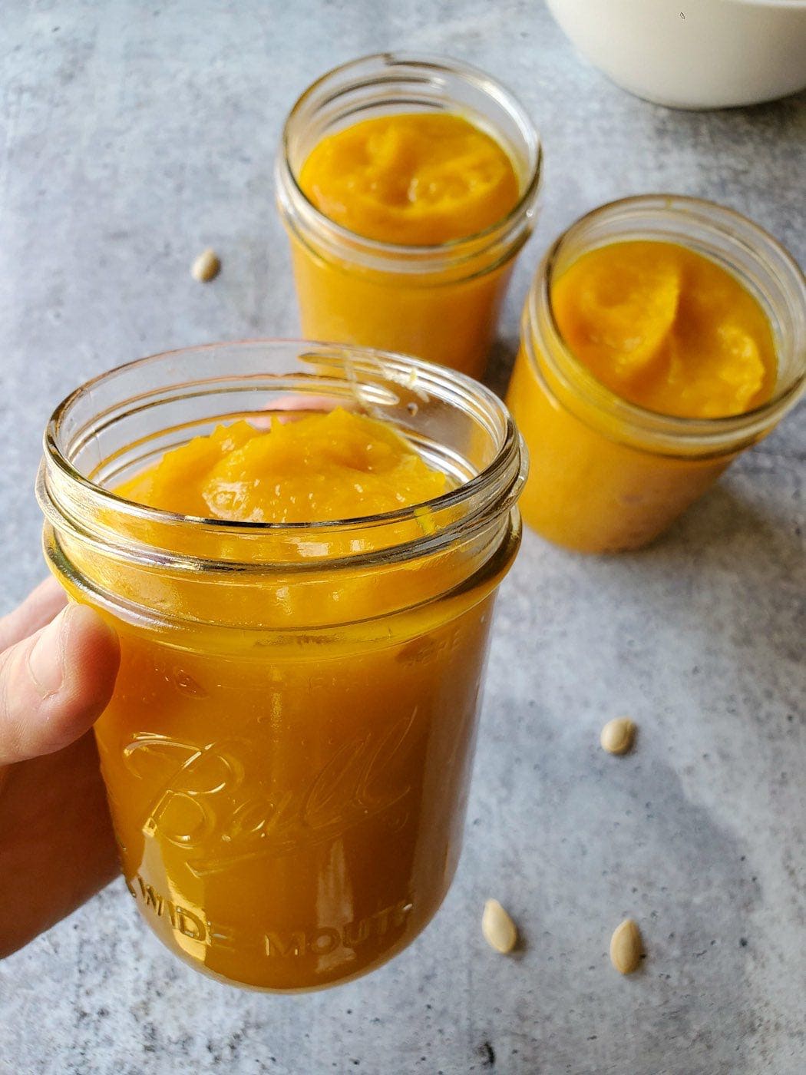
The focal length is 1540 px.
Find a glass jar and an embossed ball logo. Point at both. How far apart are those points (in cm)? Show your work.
Glass jar: pixel (285, 659), depth ≈ 26.0 cm
Embossed ball logo: pixel (261, 800), depth ≈ 27.7 cm
Gap in the image plane ≈ 2.7 cm
Depth gap = 27.7 - 26.0 = 1.7 cm
Straight-line distance = √(gap in the image plane² + depth gap²) = √(2.7² + 1.7²) = 3.2 cm
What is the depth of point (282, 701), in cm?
26.6
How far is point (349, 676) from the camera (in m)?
0.265
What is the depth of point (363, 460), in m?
0.286
